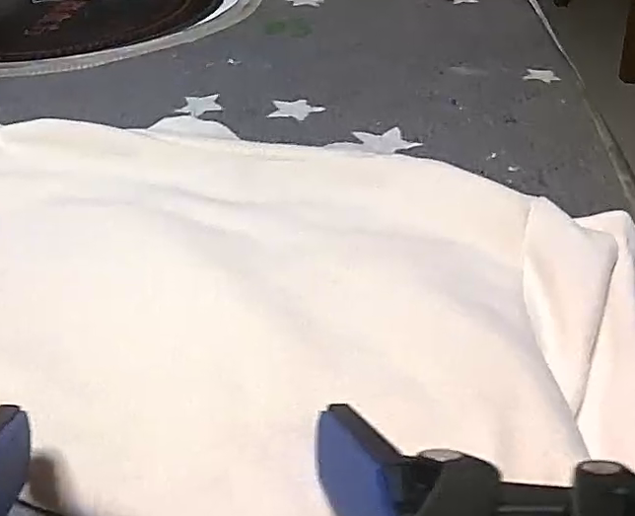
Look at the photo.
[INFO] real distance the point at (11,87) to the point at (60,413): 273 millimeters
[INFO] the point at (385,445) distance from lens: 109 millimeters
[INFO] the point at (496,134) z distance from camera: 331 millimeters
